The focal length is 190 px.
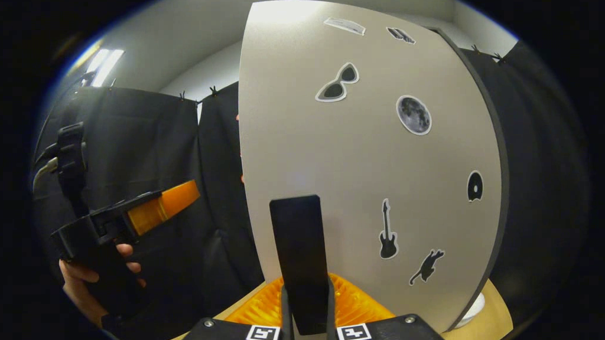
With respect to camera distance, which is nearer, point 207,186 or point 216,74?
point 207,186

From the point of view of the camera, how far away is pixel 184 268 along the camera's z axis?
79.2cm

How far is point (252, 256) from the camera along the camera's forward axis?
78.7cm

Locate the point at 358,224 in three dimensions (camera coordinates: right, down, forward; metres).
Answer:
(0.047, 0.050, 0.144)

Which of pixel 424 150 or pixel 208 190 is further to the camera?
pixel 208 190

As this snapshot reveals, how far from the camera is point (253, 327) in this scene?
0.179ft

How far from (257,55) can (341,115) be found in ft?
0.36

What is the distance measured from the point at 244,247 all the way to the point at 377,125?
866 millimetres

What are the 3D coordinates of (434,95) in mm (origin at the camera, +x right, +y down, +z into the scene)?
(115, -79, 126)

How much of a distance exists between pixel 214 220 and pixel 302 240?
0.89 m

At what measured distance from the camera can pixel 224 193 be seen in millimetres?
836

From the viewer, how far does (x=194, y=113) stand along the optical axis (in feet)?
2.95

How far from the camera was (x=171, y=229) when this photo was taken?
2.650 feet

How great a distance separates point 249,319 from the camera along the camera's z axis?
6.6 cm

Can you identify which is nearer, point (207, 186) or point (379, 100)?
point (379, 100)

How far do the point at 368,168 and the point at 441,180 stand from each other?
2.69 inches

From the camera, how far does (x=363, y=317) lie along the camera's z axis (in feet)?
0.21

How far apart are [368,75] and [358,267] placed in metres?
0.19

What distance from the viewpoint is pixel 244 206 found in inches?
32.02

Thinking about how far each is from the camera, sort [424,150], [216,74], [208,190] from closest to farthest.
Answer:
1. [424,150]
2. [208,190]
3. [216,74]

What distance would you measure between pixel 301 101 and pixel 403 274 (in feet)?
0.67

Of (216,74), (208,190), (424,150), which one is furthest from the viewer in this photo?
(216,74)

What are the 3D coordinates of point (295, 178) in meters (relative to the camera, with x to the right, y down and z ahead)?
(-0.005, 0.008, 0.149)
